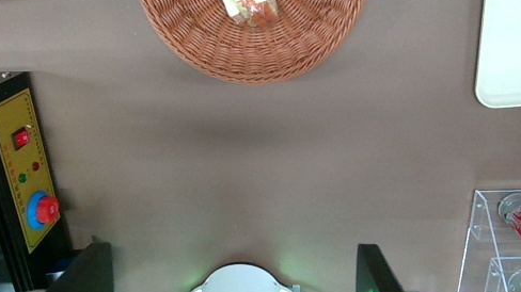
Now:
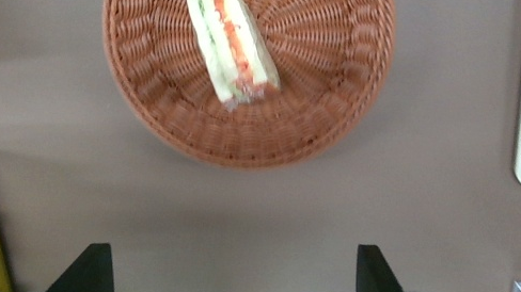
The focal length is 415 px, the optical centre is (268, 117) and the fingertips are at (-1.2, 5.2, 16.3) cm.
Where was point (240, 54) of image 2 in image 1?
out of view
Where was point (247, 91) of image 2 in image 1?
[251, 8]
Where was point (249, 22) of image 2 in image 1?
out of view
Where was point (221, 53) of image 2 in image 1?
out of view
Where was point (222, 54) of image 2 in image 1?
out of view
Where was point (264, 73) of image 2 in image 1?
out of view
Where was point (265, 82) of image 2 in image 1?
[265, 1]
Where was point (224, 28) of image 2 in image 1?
out of view
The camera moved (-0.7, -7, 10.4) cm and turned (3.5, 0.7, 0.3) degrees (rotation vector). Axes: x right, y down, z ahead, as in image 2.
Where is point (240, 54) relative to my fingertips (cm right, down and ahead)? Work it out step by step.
Match in image 1: out of view, so can't triangulate
Estimated depth ≈ 36.6 cm
Right of the camera = (x - centre x) × depth / focal length = (240 - 268) × 36.6 / 415 = -2.5 cm
Down from the camera = (y - centre y) × depth / focal length = (54 - 117) × 36.6 / 415 = -5.6 cm
Offset = (right, down, depth) - fingertips = (-2.5, -5.6, 36.6) - (-1.2, 5.2, 16.3) = (-1.3, -10.8, 20.3) cm
Between the fingers? no
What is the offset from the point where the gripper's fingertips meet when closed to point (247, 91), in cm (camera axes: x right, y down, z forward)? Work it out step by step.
Match in image 1: (251, 8)
Lens distortion: small
With the camera's turn undone = (251, 8) rotated by (-3.5, -0.7, -0.3) degrees = (246, 35)
Shift in y = 35 - 91 = -56 px
Pixels from centre = 35 - 117 = -82 px
Depth = (focal length × move down - pixels from centre × move ahead) / shift = (415 × (-7) - (-82) × 10.4) / (-56) = (-2905 - (-852.8)) / (-56) = -2052.2 / (-56) = 36.6 cm
Right of the camera = (x - centre x) × depth / focal length = (247 - 268) × 36.6 / 415 = -1.9 cm
Down from the camera = (y - centre y) × depth / focal length = (91 - 117) × 36.6 / 415 = -2.3 cm
Offset = (right, down, depth) - fingertips = (-1.9, -2.3, 36.6) - (-1.2, 5.2, 16.3) = (-0.7, -7.5, 20.3) cm
Between the fingers? no
